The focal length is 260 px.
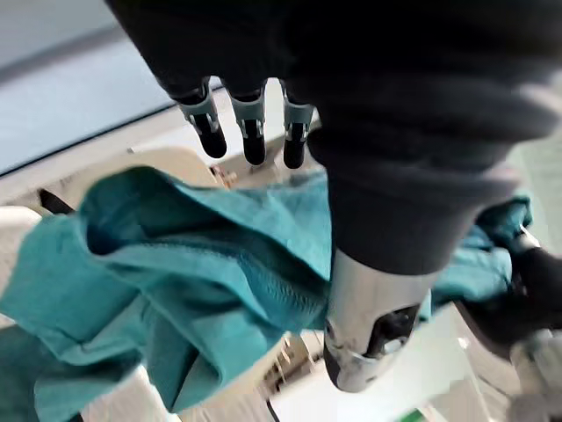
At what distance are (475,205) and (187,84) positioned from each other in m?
0.089

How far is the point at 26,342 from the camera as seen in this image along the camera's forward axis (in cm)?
19.7

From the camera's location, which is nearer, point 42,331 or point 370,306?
point 370,306

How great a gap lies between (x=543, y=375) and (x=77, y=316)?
340 millimetres

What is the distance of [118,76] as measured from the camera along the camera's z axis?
33.6 centimetres

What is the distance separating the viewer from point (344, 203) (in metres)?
0.071

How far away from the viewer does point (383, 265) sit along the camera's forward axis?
0.256 ft

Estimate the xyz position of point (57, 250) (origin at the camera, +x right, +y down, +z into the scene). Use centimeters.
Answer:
(-13.8, 1.8, 16.1)

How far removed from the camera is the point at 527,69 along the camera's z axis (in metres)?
0.040

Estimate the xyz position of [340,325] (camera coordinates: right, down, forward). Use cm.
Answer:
(2.2, 4.4, 10.9)

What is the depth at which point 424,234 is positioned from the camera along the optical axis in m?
0.068

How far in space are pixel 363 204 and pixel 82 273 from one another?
0.171 meters

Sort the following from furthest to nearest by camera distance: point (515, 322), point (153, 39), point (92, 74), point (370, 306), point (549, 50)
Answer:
point (92, 74)
point (515, 322)
point (370, 306)
point (153, 39)
point (549, 50)

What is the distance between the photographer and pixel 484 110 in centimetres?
4.5

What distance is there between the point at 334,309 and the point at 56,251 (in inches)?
6.57

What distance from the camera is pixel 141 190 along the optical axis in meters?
0.132

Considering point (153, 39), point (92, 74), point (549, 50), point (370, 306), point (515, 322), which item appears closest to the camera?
point (549, 50)

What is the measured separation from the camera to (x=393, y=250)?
0.073 m

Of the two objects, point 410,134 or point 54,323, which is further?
point 54,323

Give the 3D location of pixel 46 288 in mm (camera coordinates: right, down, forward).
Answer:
(-143, 41, 157)

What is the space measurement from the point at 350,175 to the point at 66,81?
0.413 m

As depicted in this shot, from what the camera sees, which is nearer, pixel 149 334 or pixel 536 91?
pixel 536 91
